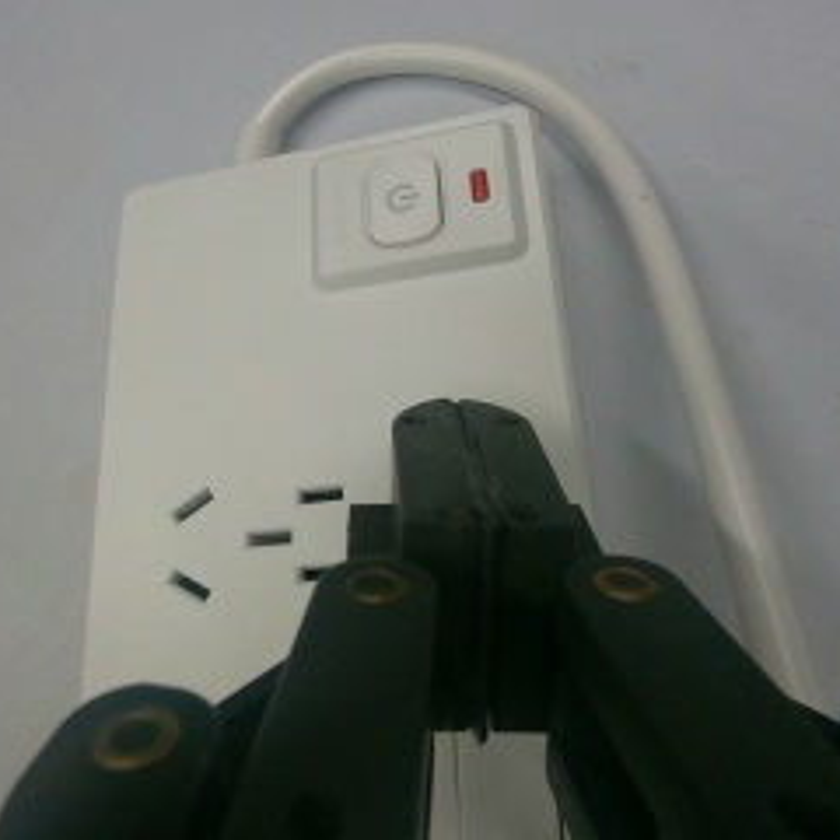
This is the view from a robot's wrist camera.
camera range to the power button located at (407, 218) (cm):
13.4
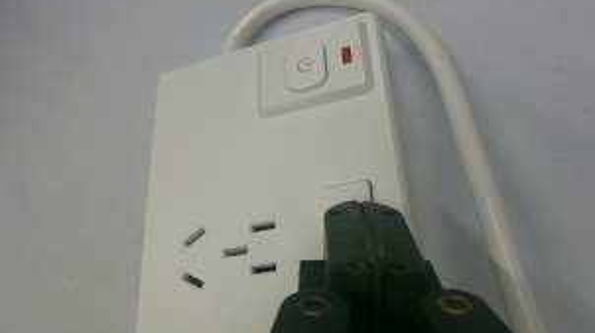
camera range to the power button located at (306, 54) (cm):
13.9
